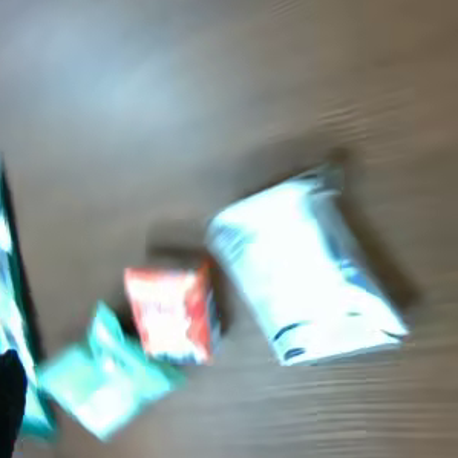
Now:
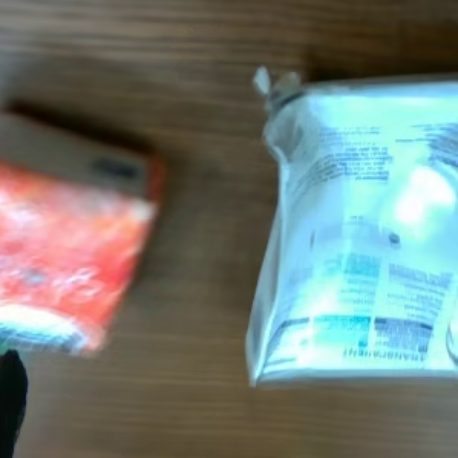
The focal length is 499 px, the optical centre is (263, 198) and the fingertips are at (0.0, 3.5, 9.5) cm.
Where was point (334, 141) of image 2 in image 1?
[234, 227]
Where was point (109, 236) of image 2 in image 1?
[184, 293]
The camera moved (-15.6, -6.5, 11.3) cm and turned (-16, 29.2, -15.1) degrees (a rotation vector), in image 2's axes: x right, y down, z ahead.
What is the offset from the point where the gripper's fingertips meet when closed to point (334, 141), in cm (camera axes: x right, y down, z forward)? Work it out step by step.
In image 1: (234, 227)
Lens distortion: small
Without the rotation = (234, 227) rotated by (16, -29.2, 15.1) degrees = (-46, 26)
Parallax in x = -46 - 334 = -380 px
Pixels from centre = -46 - 263 = -309 px
Depth = (focal length × move right - pixels from centre × move ahead) / parallax = (499 × (-15.6) - (-309) × 11.3) / (-380) = (-7784.4 - (-3491.7)) / (-380) = -4292.7 / (-380) = 11.3 cm
Right of the camera = (x - centre x) × depth / focal length = (334 - 263) × 11.3 / 499 = 1.6 cm
Down from the camera = (y - centre y) × depth / focal length = (141 - 198) × 11.3 / 499 = -1.3 cm
From the fingertips = (right, down, depth) - fingertips = (1.6, -1.3, 11.3) - (0.0, 3.5, 9.5) = (1.6, -4.8, 1.8) cm
If I closed now, would that point be between the fingertips? no
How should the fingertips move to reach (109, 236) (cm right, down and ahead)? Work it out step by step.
In image 1: (184, 293)
Lens distortion: small
Without the rotation = (184, 293) rotated by (16, -29.2, 15.1) degrees = (-135, 87)
Parallax in x = -135 - 109 = -244 px
Pixels from centre = -135 - 263 = -398 px
Depth = (focal length × move right - pixels from centre × move ahead) / parallax = (499 × (-15.6) - (-398) × 11.3) / (-244) = (-7784.4 - (-4497.4)) / (-244) = -3287 / (-244) = 13.5 cm
Right of the camera = (x - centre x) × depth / focal length = (109 - 263) × 13.5 / 499 = -4.2 cm
Down from the camera = (y - centre y) × depth / focal length = (236 - 198) × 13.5 / 499 = 1.0 cm
From the fingertips = (right, down, depth) - fingertips = (-4.2, 1.0, 13.5) - (0.0, 3.5, 9.5) = (-4.2, -2.5, 4.0) cm
If I closed now, would that point be between the fingertips? no
